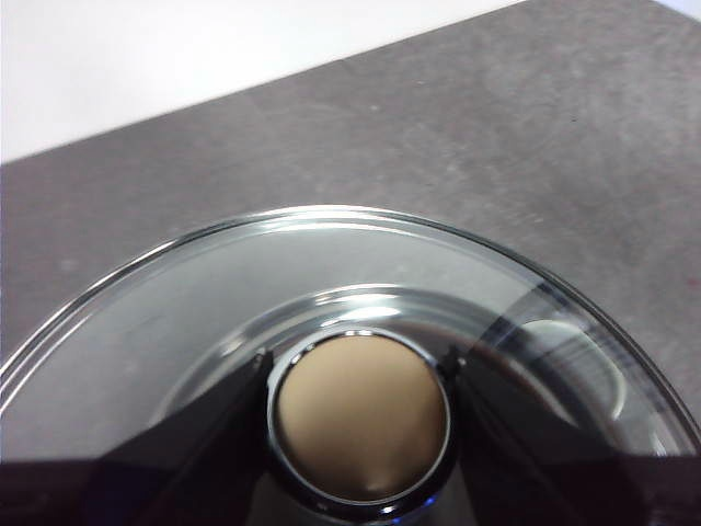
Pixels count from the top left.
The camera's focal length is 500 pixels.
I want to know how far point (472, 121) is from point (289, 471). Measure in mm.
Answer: 604mm
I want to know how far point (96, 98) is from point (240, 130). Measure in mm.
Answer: 164mm
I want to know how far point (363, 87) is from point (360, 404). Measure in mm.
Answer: 647mm
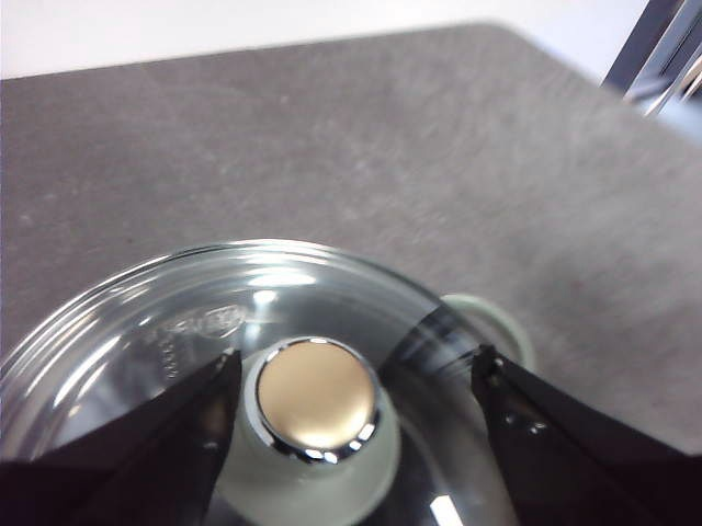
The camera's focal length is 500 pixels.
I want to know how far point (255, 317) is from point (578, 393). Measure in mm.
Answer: 295mm
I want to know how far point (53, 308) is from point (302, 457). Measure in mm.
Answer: 316mm
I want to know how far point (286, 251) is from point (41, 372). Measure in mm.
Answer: 131mm
